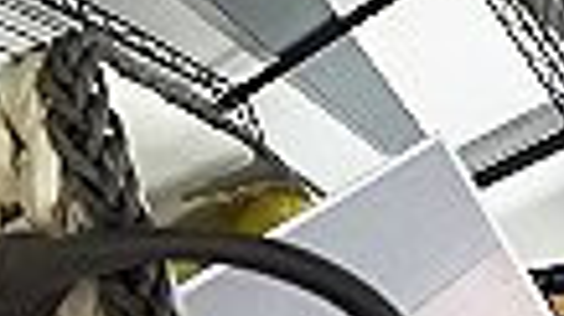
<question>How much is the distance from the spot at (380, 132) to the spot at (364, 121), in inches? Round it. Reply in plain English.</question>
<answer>The distance separating the spot at (380, 132) and the spot at (364, 121) is roughly 4 inches.</answer>
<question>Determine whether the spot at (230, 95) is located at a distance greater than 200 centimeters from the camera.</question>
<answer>No</answer>
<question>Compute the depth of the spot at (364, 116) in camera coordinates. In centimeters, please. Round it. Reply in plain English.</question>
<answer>The spot at (364, 116) has a depth from the camera of 107 centimeters.</answer>
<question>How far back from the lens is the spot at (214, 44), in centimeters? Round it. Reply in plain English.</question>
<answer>The spot at (214, 44) appears at a camera distance of 78 centimeters.</answer>
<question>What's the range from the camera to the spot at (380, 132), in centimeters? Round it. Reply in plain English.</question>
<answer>The depth of the spot at (380, 132) is 118 centimeters.</answer>
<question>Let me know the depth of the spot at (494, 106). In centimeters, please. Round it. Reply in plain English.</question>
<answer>The spot at (494, 106) is at a depth of 142 centimeters.</answer>
